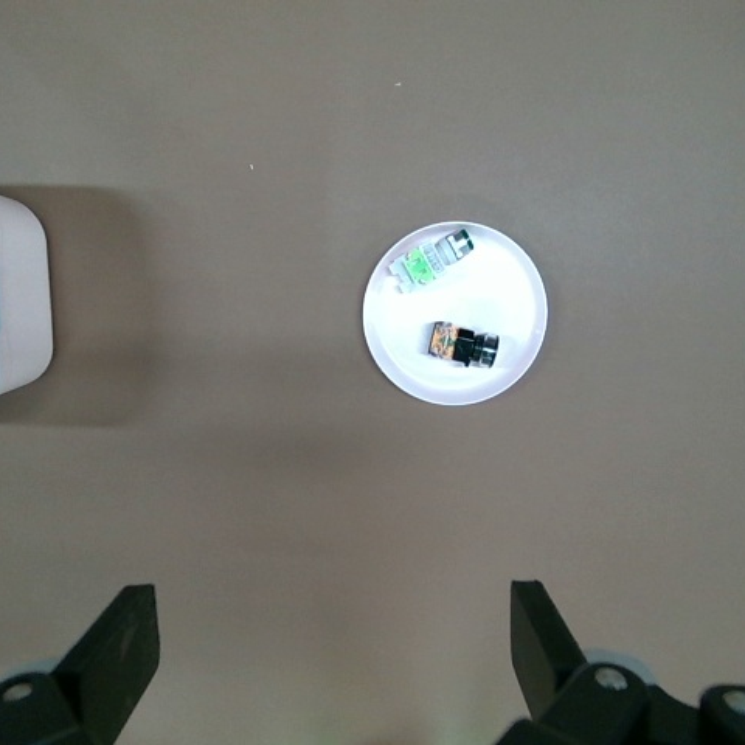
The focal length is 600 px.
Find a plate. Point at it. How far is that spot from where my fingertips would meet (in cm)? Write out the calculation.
Where the fingertips would meet: pixel (333, 593), depth ≈ 16.4 cm
Plate: pixel (491, 294), depth ≈ 61.3 cm
Forward = object depth − fingertip depth = 61.3 − 16.4 = 44.9 cm
Right of the fingertips ≈ 13.1 cm
Down from the fingertips ≈ -14.2 cm
Total distance = √(forward² + right² + down²) = √(44.9² + 13.1² + (-14.2)²) = 48.9 cm
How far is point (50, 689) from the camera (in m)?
0.105
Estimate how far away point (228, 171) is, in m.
0.612
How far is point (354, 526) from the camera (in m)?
0.665
